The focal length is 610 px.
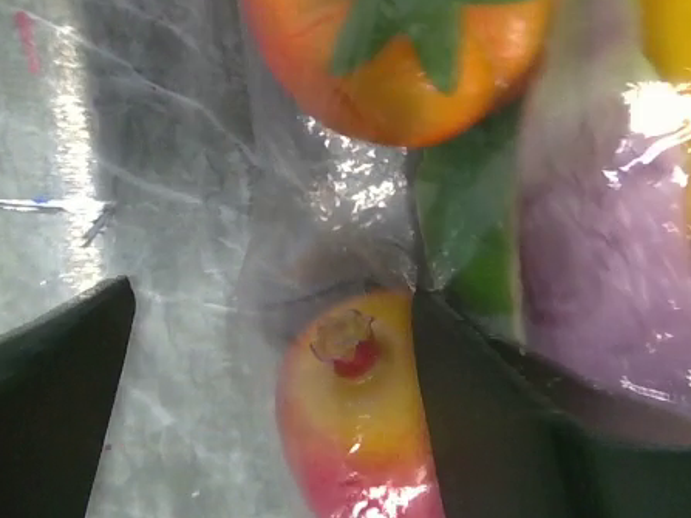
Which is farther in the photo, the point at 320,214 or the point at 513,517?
the point at 320,214

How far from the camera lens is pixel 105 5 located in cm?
15.4

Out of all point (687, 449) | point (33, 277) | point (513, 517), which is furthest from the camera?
point (33, 277)

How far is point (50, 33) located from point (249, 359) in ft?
0.409

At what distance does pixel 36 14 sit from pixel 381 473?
0.497 ft

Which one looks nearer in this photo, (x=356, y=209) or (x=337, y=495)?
(x=337, y=495)

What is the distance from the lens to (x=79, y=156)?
0.171 m

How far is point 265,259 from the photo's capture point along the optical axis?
20.1 centimetres

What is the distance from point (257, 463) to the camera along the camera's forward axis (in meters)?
0.242

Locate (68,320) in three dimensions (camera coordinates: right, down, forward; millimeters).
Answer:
(-52, 12, 110)

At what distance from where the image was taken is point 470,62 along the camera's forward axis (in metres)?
0.116

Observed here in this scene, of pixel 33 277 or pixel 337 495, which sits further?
pixel 33 277

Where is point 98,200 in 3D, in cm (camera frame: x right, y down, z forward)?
(-7.6, -1.8, 17.9)

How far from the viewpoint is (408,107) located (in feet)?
0.398

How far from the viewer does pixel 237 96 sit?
174 millimetres

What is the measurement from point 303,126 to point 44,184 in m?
0.080

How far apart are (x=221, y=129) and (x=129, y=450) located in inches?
5.07

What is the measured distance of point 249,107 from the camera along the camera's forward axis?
0.579 ft

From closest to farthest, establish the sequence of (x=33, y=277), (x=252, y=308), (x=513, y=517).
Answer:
(x=513, y=517), (x=33, y=277), (x=252, y=308)

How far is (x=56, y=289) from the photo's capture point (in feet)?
0.620

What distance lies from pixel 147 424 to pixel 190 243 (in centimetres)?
7.6

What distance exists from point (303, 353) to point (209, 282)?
0.046m

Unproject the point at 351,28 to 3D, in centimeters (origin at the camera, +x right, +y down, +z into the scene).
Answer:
(0.1, -4.4, 11.3)
